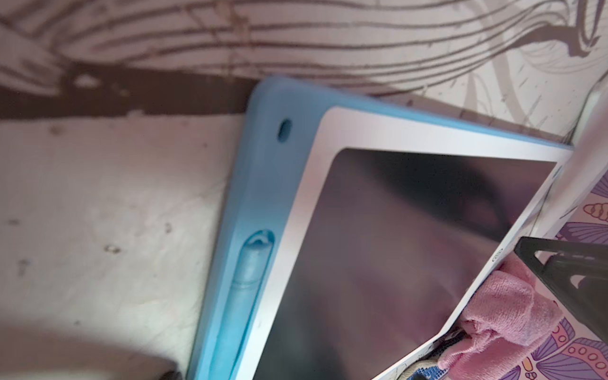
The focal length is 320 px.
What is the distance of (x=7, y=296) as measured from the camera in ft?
0.166

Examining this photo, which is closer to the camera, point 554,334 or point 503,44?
point 503,44

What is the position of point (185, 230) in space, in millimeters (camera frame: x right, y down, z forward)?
(-25, 8, 66)

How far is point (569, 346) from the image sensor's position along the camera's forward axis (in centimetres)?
51.5

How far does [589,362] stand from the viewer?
0.498 meters

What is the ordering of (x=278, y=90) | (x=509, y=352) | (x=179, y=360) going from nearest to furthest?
1. (x=278, y=90)
2. (x=179, y=360)
3. (x=509, y=352)

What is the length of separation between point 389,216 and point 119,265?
8.4cm

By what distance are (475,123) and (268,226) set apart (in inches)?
3.64

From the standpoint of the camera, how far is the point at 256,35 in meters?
0.056

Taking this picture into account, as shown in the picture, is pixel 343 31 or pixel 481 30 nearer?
pixel 343 31

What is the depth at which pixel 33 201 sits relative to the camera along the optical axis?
0.047 meters

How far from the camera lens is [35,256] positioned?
0.166 feet

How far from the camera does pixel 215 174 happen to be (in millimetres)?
64

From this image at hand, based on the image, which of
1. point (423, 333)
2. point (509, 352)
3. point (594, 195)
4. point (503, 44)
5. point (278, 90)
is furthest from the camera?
point (594, 195)

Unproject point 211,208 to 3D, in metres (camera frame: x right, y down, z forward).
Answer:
(-0.020, 0.004, 0.067)

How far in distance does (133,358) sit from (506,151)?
165mm

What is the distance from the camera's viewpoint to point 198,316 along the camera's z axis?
82 millimetres

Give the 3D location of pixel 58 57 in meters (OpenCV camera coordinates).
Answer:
(-0.032, -0.016, 0.041)

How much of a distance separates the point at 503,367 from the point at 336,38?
15.14 inches

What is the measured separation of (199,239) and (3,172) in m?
0.035

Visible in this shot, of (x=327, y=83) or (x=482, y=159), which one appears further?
(x=482, y=159)

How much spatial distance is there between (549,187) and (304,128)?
0.924 ft

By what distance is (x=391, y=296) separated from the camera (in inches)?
6.22
